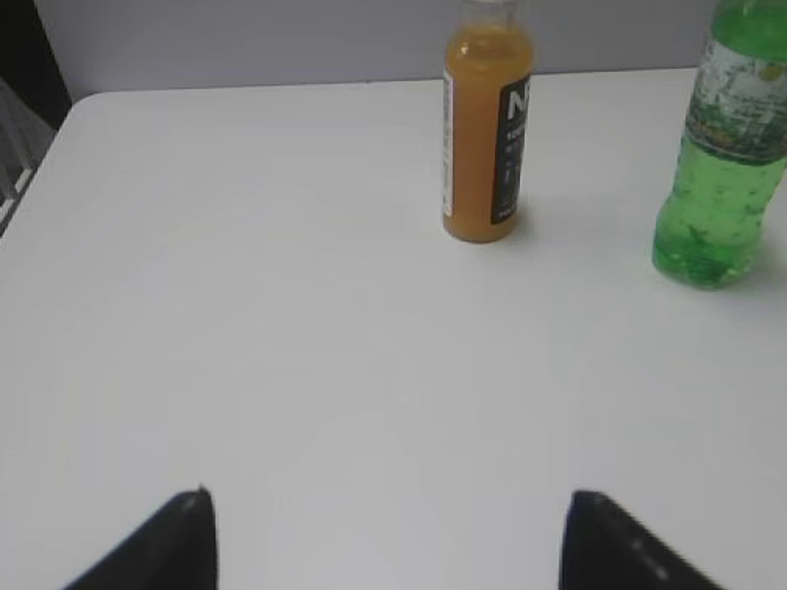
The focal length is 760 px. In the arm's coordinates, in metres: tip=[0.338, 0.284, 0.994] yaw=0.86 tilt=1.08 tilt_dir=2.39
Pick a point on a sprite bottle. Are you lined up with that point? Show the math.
Sprite bottle: pixel (776, 39)
Spot straight below the gripper: below the image
Gap right in the image ≈ 0.178 m
Gap up in the image ≈ 0.275 m
Image right, in the arm's axes = (cos(yaw), sin(yaw)) = (cos(0.86), sin(0.86)) = (0.652, 0.758)
Image up, in the arm's axes = (-sin(yaw), cos(yaw)) = (-0.758, 0.652)
Move = gap right × image right + gap up × image up = 0.178 × (0.652, 0.758) + 0.275 × (-0.758, 0.652) = (-0.092, 0.314) m
New position = tip + move = (0.338, 0.284) + (-0.092, 0.314) = (0.246, 0.598) m
Distance to move = √((-0.092)² + 0.314²) = 0.327 m
Lined up (within 0.02 m)? 0.327 ≥ 0.02, so no
